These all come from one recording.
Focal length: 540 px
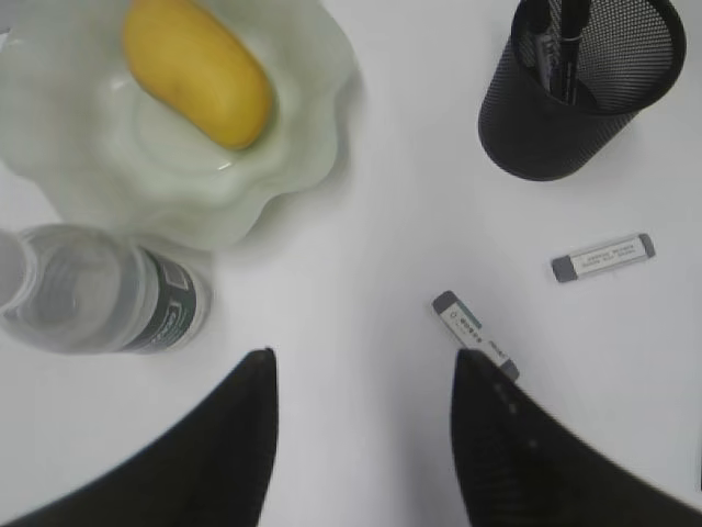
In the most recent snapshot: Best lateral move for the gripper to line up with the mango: left.
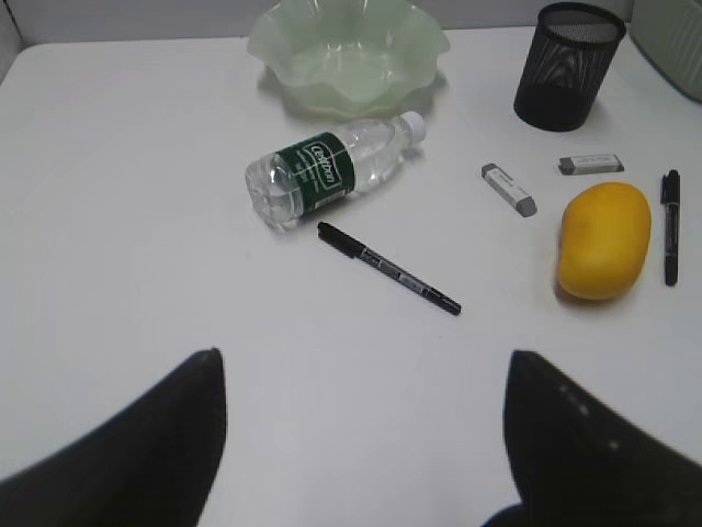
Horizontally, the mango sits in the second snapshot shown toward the right.
